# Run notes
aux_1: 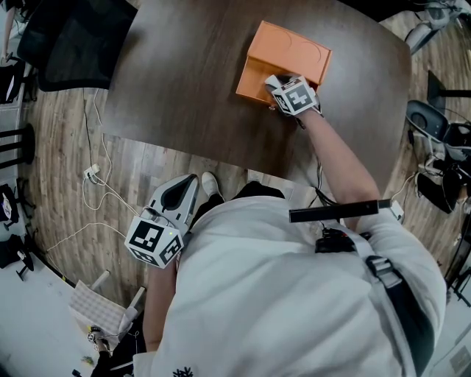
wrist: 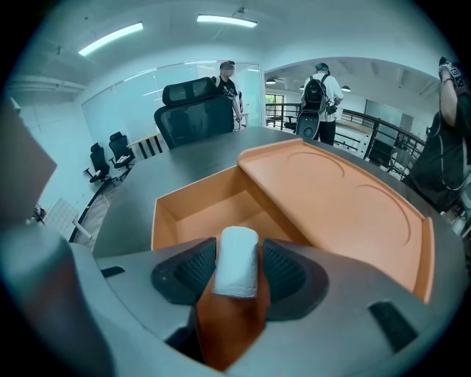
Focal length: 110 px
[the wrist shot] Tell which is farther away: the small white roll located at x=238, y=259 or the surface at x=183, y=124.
The surface at x=183, y=124.
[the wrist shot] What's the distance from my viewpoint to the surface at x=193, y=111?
623 millimeters.
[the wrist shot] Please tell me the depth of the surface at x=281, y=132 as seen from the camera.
555 millimeters.
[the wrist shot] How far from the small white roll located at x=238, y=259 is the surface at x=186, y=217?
119 millimeters.
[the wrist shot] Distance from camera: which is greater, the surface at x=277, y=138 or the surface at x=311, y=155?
The surface at x=277, y=138.
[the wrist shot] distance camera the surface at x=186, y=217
179 millimeters.
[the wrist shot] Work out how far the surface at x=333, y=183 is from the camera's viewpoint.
108 millimeters.
